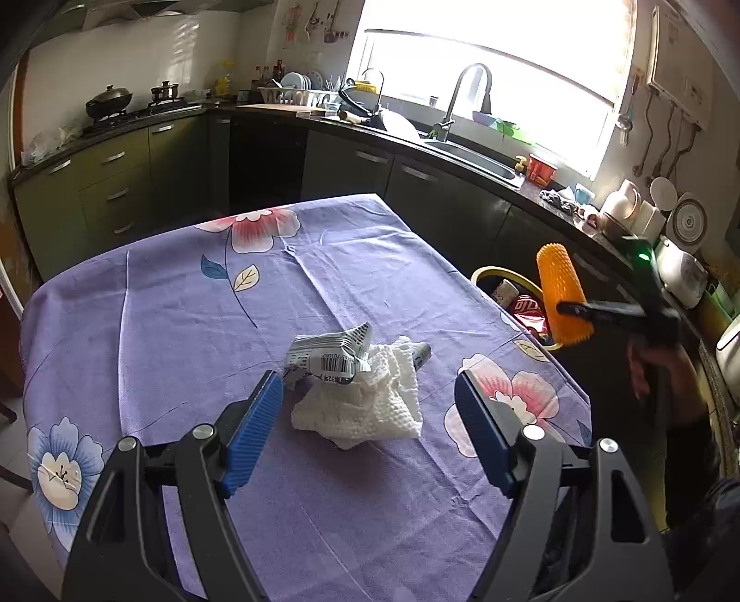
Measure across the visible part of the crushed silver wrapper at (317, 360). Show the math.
Actual size ~ 7.3 cm
Opposite edges: (283, 367), (367, 351)
Apparent size = sqrt((367 - 283)**2 + (367 - 351)**2) = 86 px
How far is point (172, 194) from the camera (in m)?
1.340
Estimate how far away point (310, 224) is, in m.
0.435
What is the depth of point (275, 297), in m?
0.317
